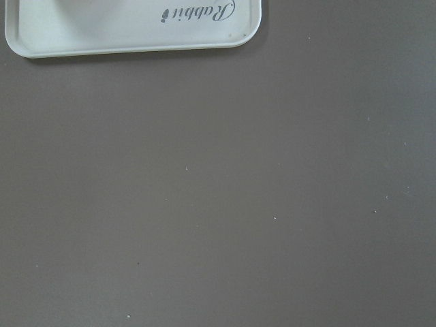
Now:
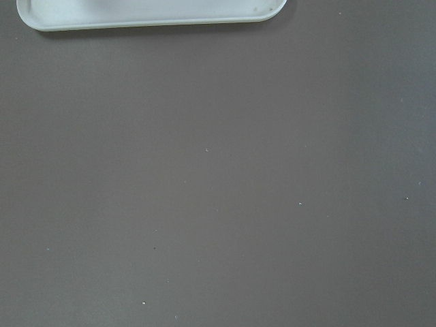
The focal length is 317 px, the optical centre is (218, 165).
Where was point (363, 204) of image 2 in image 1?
[334, 217]
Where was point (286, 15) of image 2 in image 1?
[259, 40]
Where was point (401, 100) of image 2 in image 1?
[368, 119]
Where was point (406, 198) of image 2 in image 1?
[374, 211]
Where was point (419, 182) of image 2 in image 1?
[387, 196]
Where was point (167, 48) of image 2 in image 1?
[148, 73]
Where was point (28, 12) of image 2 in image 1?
[16, 40]
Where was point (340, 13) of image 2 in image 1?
[309, 38]
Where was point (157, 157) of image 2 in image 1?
[140, 176]
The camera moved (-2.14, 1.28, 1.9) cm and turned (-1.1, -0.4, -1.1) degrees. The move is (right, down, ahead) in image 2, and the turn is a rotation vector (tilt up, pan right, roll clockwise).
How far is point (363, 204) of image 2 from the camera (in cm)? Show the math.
Same point in image 1: (334, 217)
Lens distortion: small
With the camera's turn undone = (334, 217) rotated by (1.1, 0.4, 1.1) degrees = (335, 213)
Parallax in x = 335 - 363 = -28 px
Pixels from centre = 335 - 218 = 117 px
Depth = (focal length × move right - pixels from centre × move ahead) / parallax = (317 × (-2.14) - 117 × 1.9) / (-28) = (-678.38 - 222.3) / (-28) = -900.68 / (-28) = 32.2 cm
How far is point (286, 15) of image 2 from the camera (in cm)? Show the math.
Same point in image 1: (259, 40)
Lens distortion: small
With the camera's turn undone = (259, 40) rotated by (1.1, 0.4, 1.1) degrees = (264, 34)
Parallax in x = 264 - 286 = -22 px
Pixels from centre = 264 - 218 = 46 px
Depth = (focal length × move right - pixels from centre × move ahead) / parallax = (317 × (-2.14) - 46 × 1.9) / (-22) = (-678.38 - 87.4) / (-22) = -765.78 / (-22) = 34.8 cm
